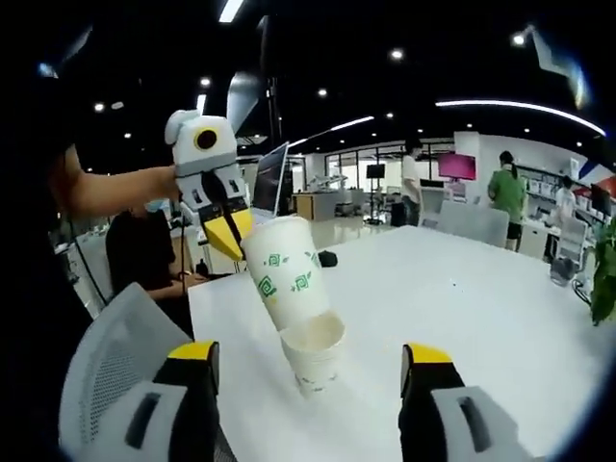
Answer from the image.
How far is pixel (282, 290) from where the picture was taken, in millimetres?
157 mm

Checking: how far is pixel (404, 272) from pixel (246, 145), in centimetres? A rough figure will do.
597 cm

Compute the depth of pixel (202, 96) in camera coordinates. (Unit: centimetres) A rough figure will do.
196 cm

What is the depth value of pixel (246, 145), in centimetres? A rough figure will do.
524 cm

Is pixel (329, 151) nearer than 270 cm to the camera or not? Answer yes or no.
no

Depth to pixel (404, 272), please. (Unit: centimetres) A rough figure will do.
57 cm

